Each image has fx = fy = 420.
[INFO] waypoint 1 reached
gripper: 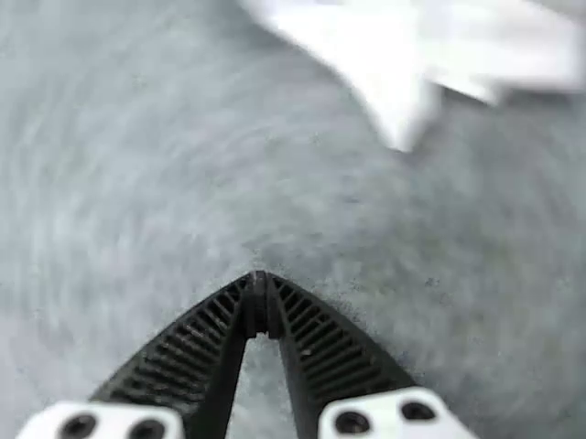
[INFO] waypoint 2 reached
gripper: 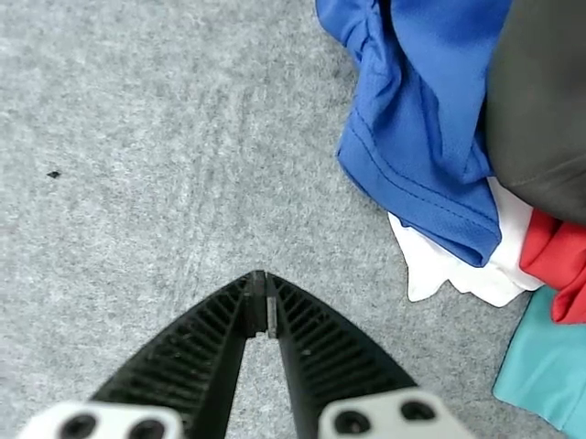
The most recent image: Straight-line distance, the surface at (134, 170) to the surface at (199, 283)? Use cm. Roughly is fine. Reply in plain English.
That's roughly 7 cm.

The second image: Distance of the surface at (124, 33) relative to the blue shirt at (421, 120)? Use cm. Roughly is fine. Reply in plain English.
About 14 cm apart.

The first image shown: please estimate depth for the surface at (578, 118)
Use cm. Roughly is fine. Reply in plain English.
Roughly 13 cm.

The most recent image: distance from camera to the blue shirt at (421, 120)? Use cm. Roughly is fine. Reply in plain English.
Around 17 cm.

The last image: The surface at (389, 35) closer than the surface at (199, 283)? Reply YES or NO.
YES

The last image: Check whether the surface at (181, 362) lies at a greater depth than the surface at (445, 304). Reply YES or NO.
NO

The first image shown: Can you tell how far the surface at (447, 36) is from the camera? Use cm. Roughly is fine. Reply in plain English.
It's about 13 cm away.

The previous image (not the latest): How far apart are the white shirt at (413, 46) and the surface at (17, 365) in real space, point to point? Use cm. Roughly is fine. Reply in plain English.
Just about 15 cm.

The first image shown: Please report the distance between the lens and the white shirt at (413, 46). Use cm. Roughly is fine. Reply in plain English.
I'd estimate 13 cm.

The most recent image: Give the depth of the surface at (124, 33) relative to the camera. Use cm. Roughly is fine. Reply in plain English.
About 20 cm from the camera.

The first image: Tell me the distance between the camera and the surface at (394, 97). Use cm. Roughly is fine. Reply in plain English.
The surface at (394, 97) sits about 13 cm away.

